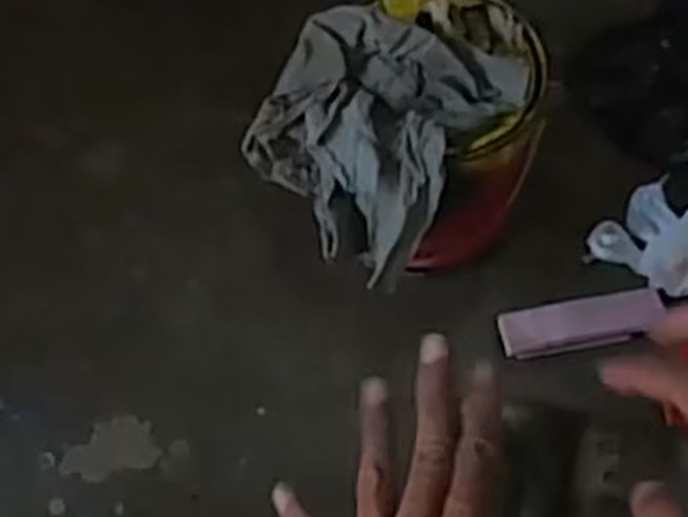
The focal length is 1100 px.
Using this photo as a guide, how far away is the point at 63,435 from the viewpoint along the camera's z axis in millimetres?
750

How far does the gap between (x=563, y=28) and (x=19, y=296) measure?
1.573ft

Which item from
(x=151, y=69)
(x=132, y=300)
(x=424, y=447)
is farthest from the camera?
(x=151, y=69)

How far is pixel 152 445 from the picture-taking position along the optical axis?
737 millimetres

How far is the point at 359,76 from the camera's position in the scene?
702mm

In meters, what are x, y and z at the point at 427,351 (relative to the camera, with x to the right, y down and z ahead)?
(0.037, 0.042, 0.493)

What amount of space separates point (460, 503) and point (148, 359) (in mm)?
398

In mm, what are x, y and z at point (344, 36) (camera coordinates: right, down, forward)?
(0, -137, 702)

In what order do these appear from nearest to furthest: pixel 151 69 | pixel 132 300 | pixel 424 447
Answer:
pixel 424 447 < pixel 132 300 < pixel 151 69

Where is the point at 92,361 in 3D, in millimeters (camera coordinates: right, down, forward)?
(-178, 73, 783)

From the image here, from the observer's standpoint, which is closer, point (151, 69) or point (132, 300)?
point (132, 300)

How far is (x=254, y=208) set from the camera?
0.84 m

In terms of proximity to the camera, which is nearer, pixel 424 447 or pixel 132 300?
pixel 424 447

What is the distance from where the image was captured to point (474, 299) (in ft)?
2.66

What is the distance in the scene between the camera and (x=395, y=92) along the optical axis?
2.307ft

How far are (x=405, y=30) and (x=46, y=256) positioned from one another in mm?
312

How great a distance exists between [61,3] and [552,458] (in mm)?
613

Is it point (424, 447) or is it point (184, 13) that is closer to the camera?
point (424, 447)

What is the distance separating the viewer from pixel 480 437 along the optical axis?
465 mm

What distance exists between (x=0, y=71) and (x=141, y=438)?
0.34 meters

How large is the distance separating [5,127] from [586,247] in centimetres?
45.0

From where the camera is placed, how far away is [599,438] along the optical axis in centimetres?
50.5

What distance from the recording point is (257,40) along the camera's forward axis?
0.90 metres
